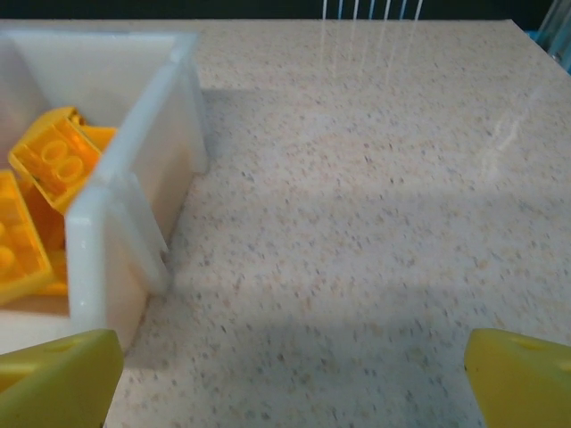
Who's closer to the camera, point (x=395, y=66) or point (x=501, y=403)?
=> Point (x=501, y=403)
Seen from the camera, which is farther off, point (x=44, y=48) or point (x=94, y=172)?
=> Point (x=44, y=48)
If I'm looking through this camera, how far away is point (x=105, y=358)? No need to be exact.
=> 9 centimeters
